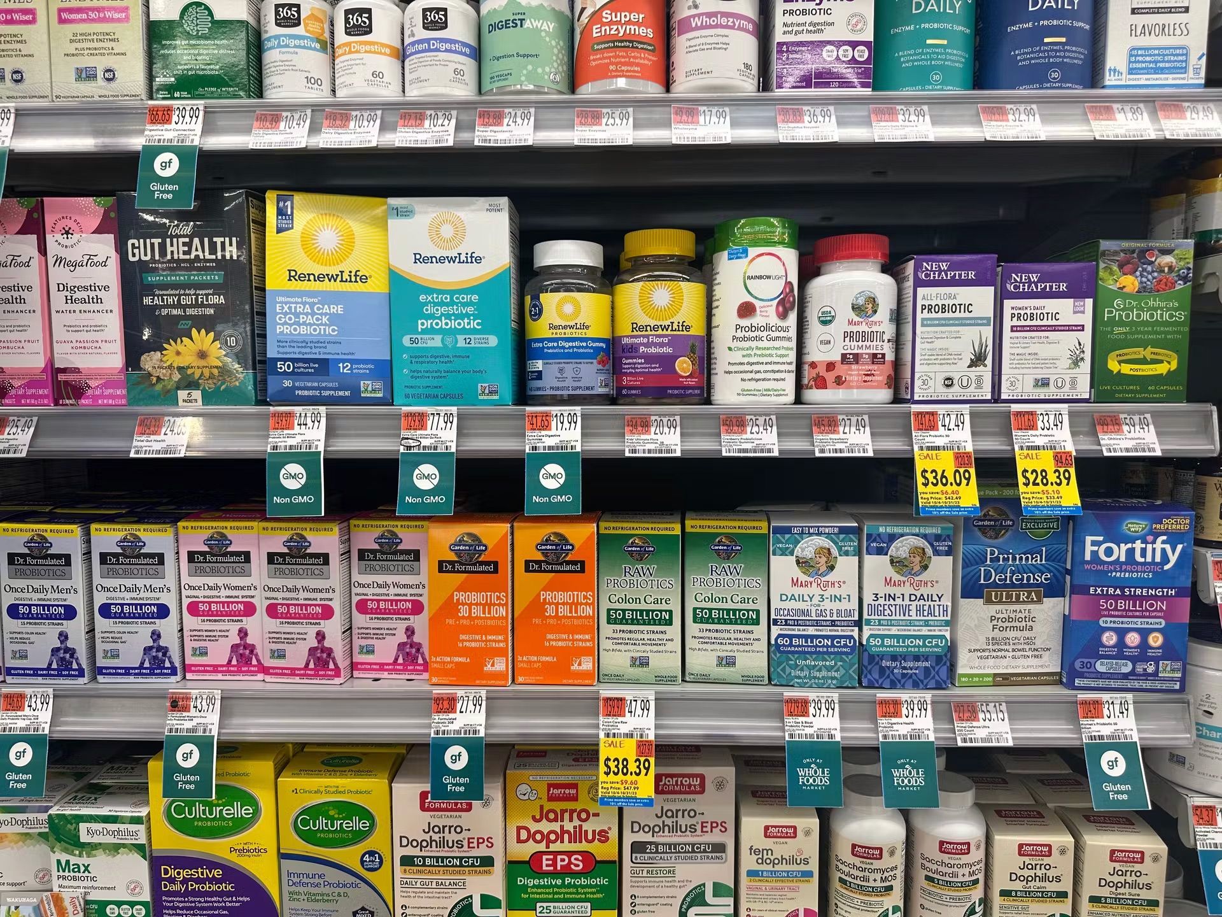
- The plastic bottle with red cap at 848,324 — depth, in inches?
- 23.4 inches
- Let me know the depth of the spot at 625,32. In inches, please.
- 23.3 inches
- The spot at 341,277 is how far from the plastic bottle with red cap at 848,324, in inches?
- 14.5 inches
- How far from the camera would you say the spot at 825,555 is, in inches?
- 24.3 inches
